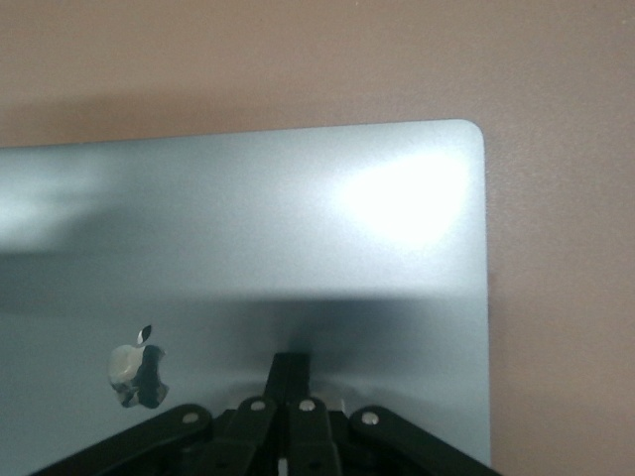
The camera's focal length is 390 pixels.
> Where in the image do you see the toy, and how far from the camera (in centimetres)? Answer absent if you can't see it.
absent
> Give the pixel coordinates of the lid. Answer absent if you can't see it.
column 298, row 218
